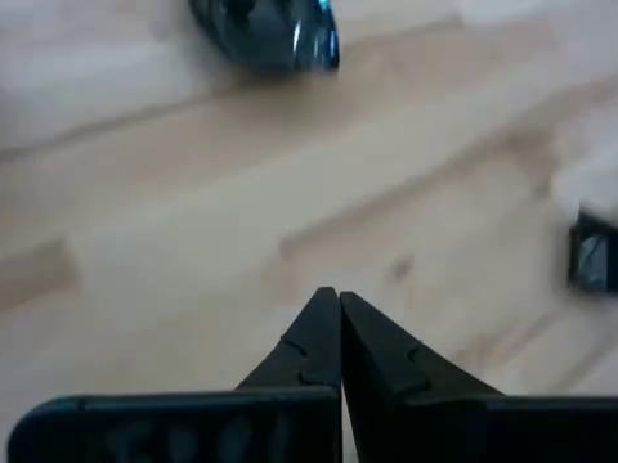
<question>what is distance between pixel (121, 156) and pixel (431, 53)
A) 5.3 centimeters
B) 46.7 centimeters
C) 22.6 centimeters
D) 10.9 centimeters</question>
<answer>C</answer>
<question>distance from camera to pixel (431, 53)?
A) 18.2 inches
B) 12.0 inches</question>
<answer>B</answer>
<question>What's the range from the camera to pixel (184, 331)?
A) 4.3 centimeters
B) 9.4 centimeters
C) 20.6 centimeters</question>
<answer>C</answer>
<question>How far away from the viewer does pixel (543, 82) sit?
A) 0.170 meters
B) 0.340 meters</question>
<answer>B</answer>
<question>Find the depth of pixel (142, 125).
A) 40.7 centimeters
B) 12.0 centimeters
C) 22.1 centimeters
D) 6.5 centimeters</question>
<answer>C</answer>
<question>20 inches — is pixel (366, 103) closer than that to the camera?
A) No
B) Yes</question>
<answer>B</answer>
